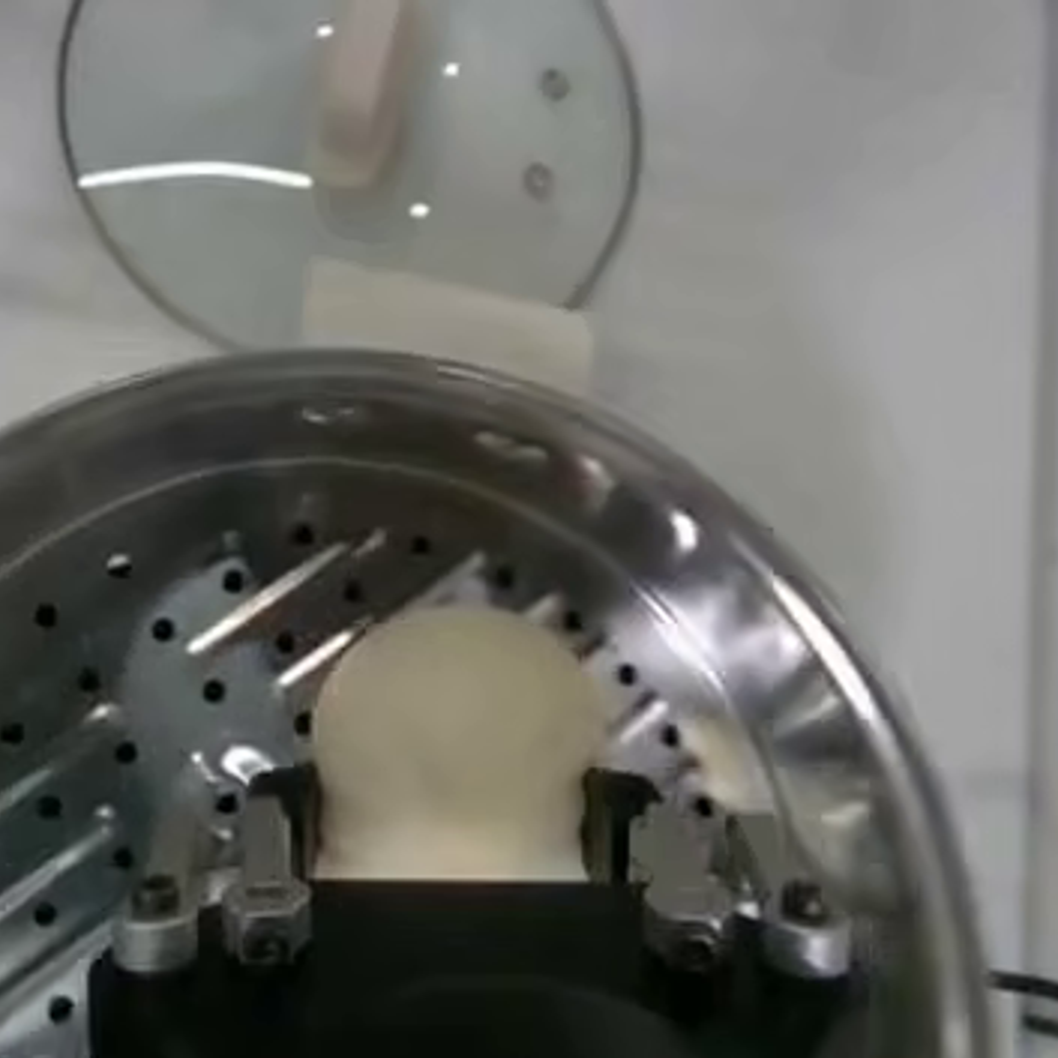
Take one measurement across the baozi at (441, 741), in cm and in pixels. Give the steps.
True span ~ 6.7 cm
Endpoints: (313, 741), (603, 741)
Span in pixels = 603 - 313 = 290 px
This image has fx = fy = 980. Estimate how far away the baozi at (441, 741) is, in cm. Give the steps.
Depth = focal length * true span / span in pixels = 980 * 6.7 / 290 = 22.6 cm
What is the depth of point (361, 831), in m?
0.21
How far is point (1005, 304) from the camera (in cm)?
51.4
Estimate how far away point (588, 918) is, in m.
0.15
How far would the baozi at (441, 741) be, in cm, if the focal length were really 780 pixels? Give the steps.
Depth = focal length * true span / span in pixels = 780 * 6.7 / 290 = 18.0 cm
